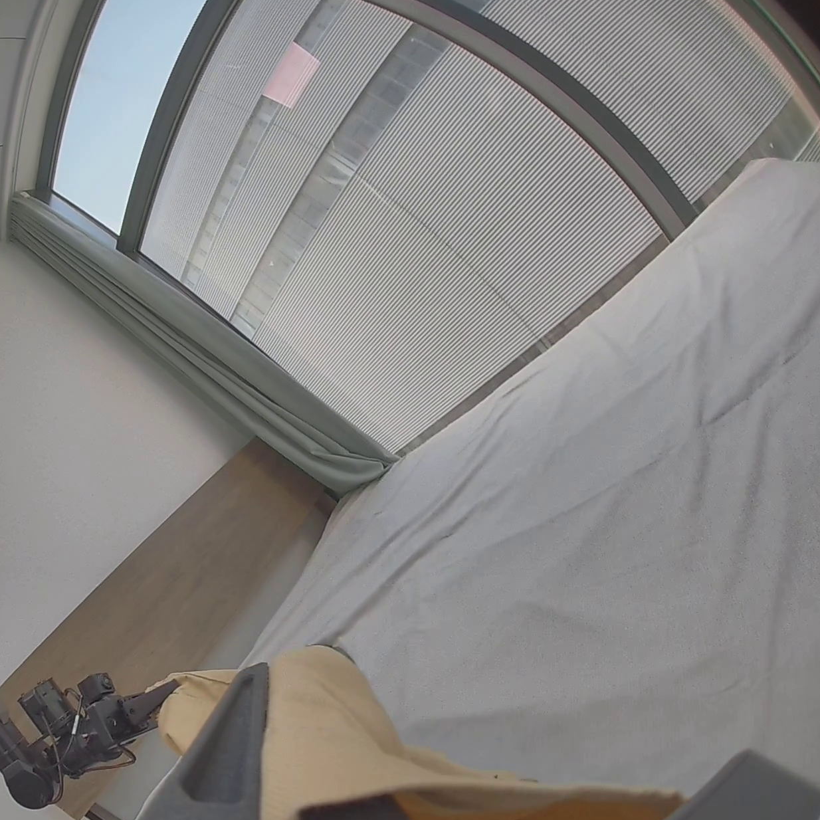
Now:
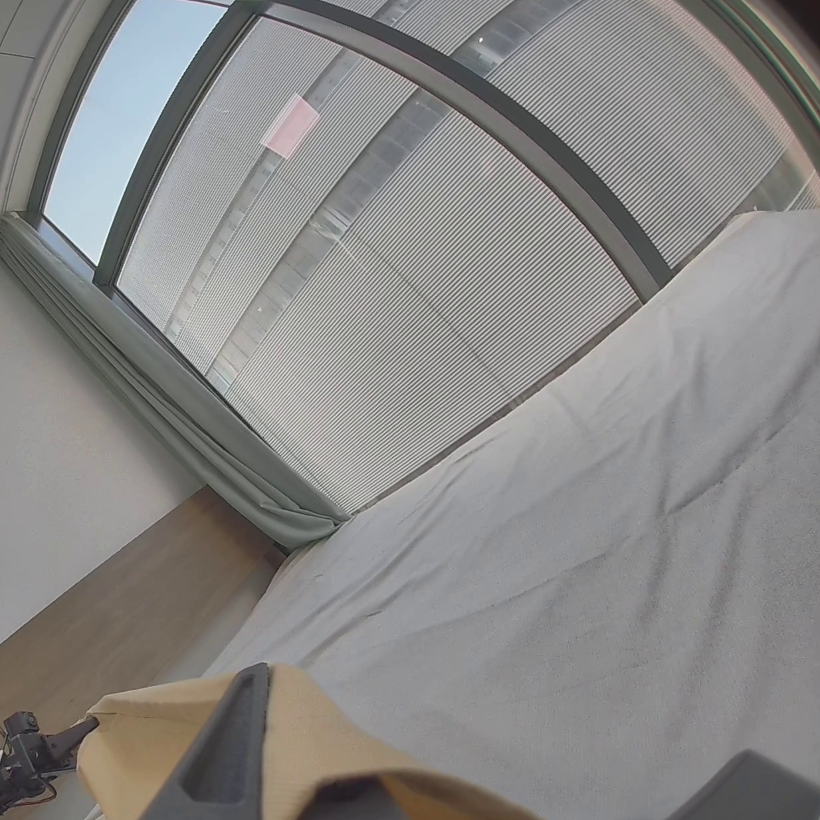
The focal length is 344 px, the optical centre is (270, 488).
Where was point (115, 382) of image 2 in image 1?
[153, 345]
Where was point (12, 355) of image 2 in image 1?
[46, 331]
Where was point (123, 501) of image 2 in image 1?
[177, 459]
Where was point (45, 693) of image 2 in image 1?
[125, 648]
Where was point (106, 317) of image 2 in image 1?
[137, 282]
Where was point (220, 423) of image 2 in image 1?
[266, 375]
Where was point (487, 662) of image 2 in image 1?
[566, 558]
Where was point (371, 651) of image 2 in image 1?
[452, 567]
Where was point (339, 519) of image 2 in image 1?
[388, 461]
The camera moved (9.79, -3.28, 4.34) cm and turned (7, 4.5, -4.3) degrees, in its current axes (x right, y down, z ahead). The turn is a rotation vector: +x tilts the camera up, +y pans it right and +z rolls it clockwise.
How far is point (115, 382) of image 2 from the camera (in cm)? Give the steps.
Same point in image 1: (153, 345)
Lens distortion: too large to triangulate
Depth: about 143.2 cm
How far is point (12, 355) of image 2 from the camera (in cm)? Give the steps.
Same point in image 1: (46, 331)
Lens distortion: too large to triangulate
Depth: about 130.9 cm
